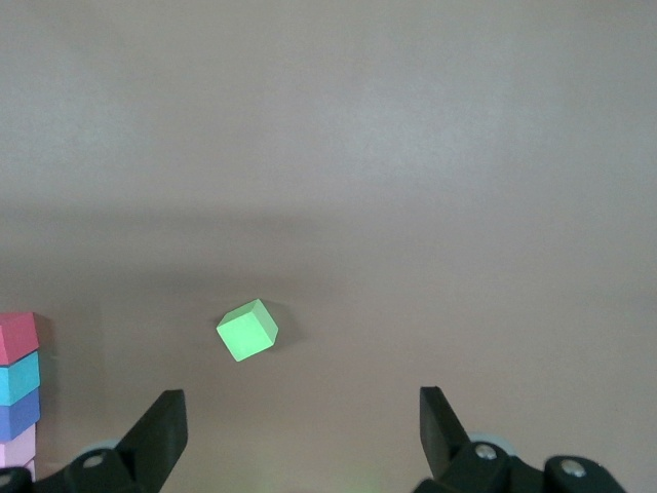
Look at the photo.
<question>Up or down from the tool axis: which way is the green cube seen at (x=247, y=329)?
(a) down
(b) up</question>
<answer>a</answer>
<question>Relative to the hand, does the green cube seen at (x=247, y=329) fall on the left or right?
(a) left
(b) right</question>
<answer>a</answer>
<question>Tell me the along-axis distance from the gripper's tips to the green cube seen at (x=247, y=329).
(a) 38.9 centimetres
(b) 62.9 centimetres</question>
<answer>a</answer>
